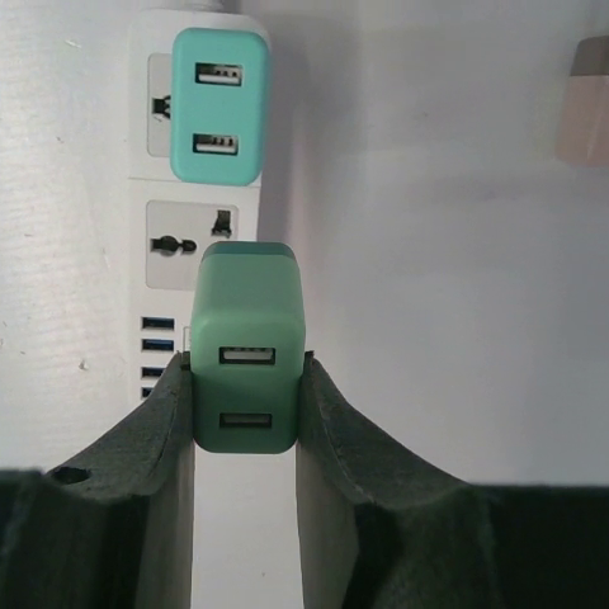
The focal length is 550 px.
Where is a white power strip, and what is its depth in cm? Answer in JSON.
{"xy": [192, 240], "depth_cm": 19.6}
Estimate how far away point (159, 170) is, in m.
0.19
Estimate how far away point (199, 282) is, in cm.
13.2
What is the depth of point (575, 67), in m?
0.21
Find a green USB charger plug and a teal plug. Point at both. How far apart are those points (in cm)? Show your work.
Green USB charger plug: pixel (249, 341), depth ≈ 12.1 cm
Teal plug: pixel (220, 107), depth ≈ 16.1 cm
Offset in the image plane ≈ 6.7 cm
Depth offset = 16.1 - 12.1 = 4.0 cm
Total distance = √(offset in the image plane² + depth offset²) = √(6.7² + 4.0²) = 7.8 cm
